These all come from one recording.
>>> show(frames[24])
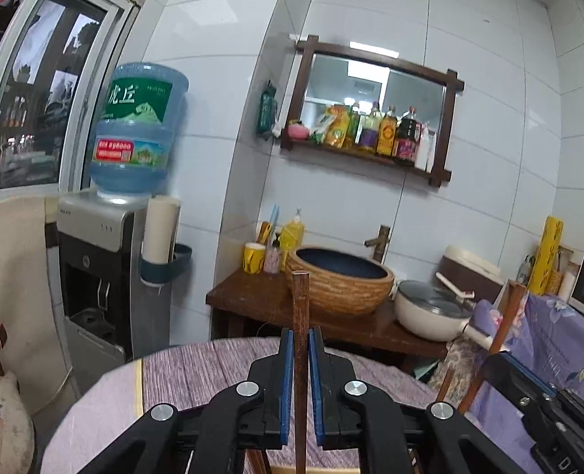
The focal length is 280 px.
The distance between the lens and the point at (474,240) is 1077 millimetres.
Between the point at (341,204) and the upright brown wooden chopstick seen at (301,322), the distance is 1085 millimetres.
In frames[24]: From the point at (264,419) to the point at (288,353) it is 31 millimetres.
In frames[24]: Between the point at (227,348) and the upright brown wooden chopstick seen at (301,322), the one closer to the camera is the upright brown wooden chopstick seen at (301,322).
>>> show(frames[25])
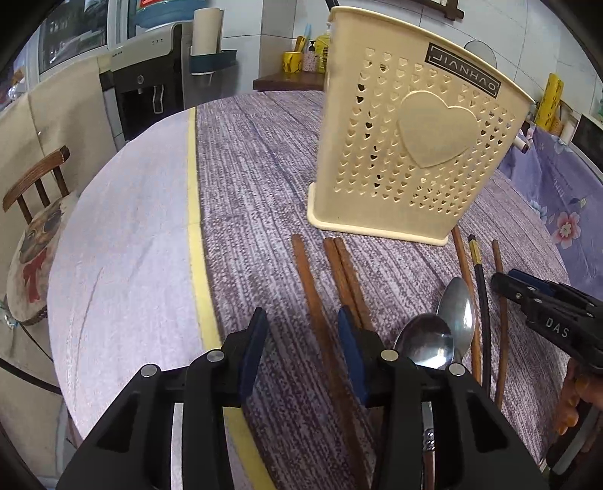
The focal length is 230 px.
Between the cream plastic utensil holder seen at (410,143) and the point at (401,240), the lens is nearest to the cream plastic utensil holder seen at (410,143).
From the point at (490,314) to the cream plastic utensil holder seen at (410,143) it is 150 millimetres.
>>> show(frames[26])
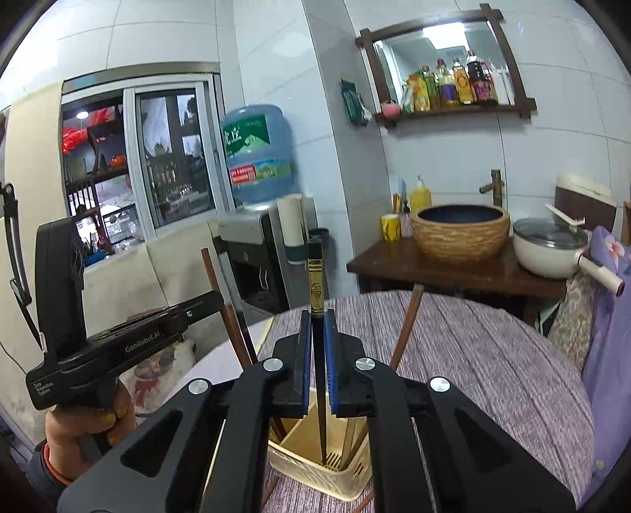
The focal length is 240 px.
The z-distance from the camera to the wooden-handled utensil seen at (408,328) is 153 millimetres.
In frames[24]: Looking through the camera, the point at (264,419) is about 62 millimetres away.
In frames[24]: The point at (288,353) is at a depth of 91 millimetres.
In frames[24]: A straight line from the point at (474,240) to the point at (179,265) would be 1206 millimetres long.
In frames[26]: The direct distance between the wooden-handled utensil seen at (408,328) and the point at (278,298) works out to 791 millimetres.
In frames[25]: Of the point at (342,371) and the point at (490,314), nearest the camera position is the point at (342,371).
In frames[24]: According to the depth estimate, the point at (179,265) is 741 millimetres from the camera.
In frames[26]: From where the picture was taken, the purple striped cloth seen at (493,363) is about 309 millimetres away.
